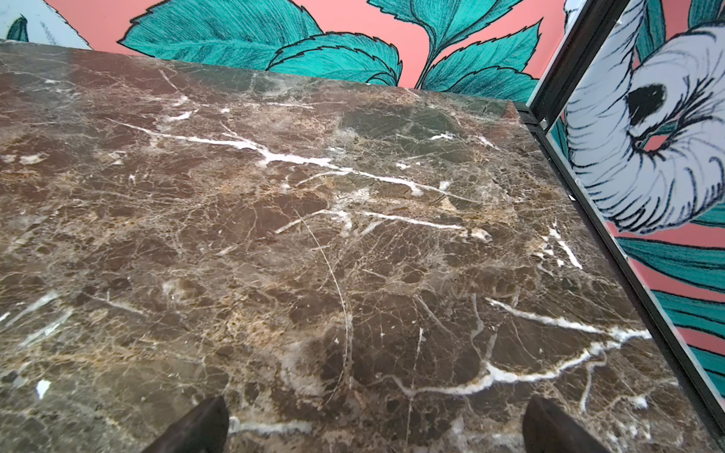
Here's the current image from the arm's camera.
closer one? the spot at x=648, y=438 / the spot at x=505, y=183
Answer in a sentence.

The spot at x=648, y=438 is closer to the camera.

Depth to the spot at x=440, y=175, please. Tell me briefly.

Somewhere near 11.3 in.

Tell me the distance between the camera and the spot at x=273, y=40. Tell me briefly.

14.5 in, roughly.

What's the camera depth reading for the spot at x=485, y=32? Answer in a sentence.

The spot at x=485, y=32 sits about 14.6 in away.

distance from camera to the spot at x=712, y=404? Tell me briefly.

Looks like 7.2 in.

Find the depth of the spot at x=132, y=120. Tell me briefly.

Approximately 11.2 in.

